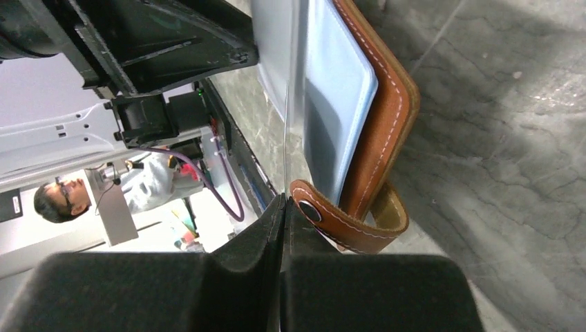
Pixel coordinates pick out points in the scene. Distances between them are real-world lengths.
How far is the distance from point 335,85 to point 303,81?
3.6 centimetres

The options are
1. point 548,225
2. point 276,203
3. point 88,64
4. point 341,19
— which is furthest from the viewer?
point 88,64

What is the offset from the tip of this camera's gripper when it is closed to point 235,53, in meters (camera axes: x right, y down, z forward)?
(-0.033, -0.088, 0.038)

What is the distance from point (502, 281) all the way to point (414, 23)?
0.302 ft

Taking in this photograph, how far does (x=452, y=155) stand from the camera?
0.10 m

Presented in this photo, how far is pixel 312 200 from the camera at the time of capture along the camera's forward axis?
115mm

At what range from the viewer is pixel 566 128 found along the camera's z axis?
0.233 feet

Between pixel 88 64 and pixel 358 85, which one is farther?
pixel 88 64

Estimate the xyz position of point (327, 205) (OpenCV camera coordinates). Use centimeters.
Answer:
(1.0, 1.5, 10.9)

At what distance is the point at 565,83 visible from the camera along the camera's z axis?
6.8 cm

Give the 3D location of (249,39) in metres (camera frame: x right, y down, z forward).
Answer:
(-0.031, -0.079, 0.188)

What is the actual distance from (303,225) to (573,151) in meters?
0.07

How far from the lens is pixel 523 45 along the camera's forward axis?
0.242 ft

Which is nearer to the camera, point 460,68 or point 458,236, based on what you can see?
point 460,68

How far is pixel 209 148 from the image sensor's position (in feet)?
2.55

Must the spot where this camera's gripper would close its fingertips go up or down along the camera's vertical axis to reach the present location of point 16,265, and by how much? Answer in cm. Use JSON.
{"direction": "down", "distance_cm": 101.7}

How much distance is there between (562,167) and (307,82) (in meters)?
0.10

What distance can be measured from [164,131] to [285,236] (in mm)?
425

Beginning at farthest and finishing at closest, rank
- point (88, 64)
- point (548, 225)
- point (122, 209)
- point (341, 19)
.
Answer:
point (122, 209) > point (88, 64) > point (341, 19) > point (548, 225)

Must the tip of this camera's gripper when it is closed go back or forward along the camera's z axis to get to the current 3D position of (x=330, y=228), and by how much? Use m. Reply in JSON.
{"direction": "back", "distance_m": 0.037}

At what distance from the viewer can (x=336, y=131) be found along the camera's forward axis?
0.413ft

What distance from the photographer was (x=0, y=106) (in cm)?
59.7

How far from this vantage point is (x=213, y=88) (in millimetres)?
476

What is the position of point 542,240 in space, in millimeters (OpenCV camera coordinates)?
(70, 22, 84)

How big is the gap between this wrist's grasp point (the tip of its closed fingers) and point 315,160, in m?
0.03

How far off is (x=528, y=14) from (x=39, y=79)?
807 mm

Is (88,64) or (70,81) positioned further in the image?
(70,81)
